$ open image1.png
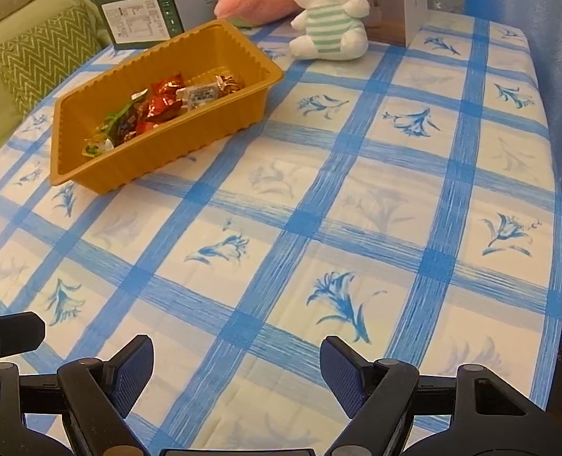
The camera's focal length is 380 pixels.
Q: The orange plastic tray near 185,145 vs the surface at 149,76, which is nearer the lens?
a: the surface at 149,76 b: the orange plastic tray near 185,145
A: b
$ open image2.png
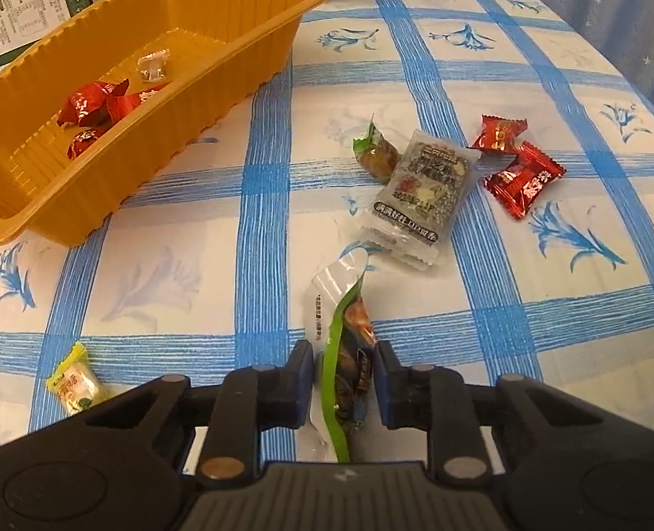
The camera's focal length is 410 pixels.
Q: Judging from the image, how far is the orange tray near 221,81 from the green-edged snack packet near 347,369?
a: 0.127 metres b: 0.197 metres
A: b
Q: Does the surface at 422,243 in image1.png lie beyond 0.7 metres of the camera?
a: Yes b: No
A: b
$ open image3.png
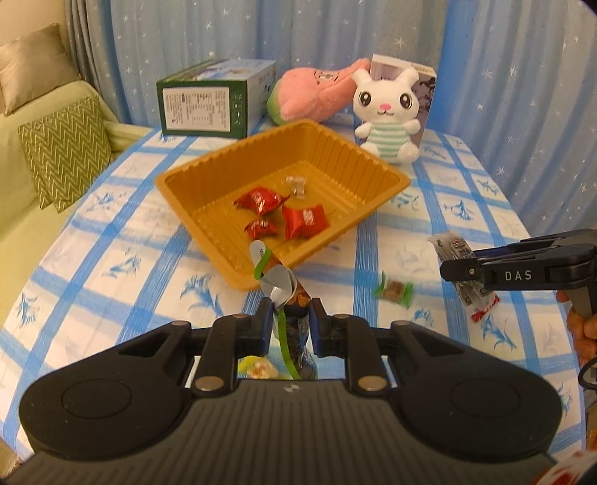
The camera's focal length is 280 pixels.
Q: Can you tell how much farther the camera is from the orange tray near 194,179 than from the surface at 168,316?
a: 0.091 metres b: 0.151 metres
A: a
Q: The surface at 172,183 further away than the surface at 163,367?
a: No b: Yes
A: b
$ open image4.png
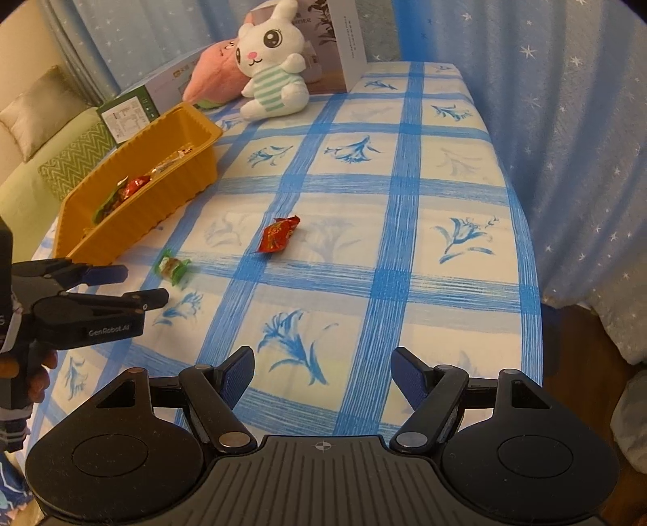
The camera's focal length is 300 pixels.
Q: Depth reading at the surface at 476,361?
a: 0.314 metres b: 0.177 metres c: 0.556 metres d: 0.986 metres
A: b
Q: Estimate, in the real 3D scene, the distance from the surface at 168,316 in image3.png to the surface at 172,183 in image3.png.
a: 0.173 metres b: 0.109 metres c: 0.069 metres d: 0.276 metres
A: a
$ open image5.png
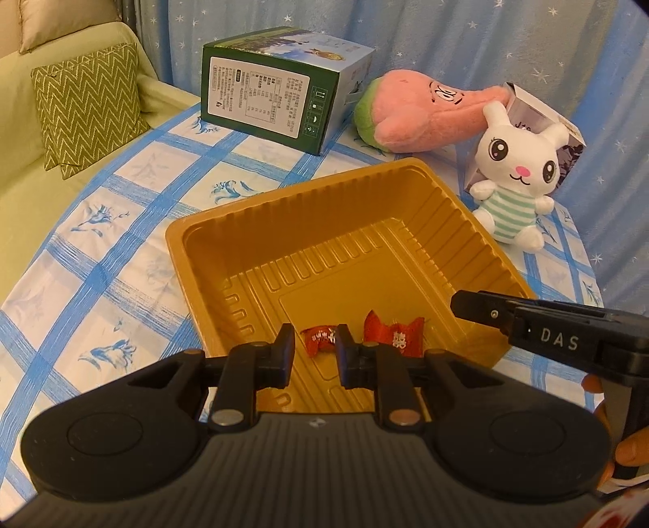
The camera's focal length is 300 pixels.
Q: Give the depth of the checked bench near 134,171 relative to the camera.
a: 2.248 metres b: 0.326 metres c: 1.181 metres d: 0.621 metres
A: b
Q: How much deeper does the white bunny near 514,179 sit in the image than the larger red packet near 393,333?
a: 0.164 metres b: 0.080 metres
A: b
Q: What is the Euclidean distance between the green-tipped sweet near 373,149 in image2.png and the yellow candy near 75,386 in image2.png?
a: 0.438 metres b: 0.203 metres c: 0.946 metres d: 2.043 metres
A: b
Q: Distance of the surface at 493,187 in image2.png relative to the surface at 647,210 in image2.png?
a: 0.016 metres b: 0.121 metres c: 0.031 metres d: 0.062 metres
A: b
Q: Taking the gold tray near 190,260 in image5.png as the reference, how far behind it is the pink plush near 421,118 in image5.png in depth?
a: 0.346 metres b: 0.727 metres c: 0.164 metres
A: c
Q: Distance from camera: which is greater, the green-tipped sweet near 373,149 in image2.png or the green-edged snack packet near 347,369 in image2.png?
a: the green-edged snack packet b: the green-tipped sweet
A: b
